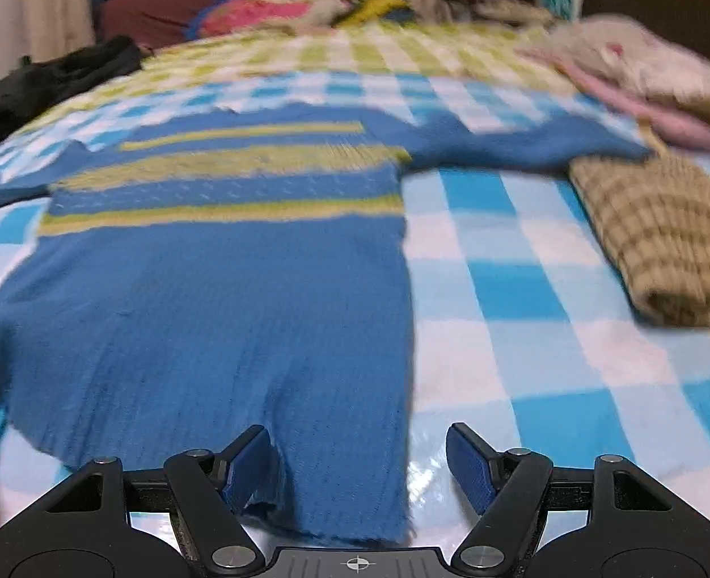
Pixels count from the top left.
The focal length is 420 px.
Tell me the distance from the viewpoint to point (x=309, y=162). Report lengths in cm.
35.2 centimetres
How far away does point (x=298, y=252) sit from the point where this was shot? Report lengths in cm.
26.9 centimetres
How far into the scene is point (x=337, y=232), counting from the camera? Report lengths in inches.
11.1 inches
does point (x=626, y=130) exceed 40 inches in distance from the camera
no
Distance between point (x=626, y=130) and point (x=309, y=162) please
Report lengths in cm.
45.3 centimetres
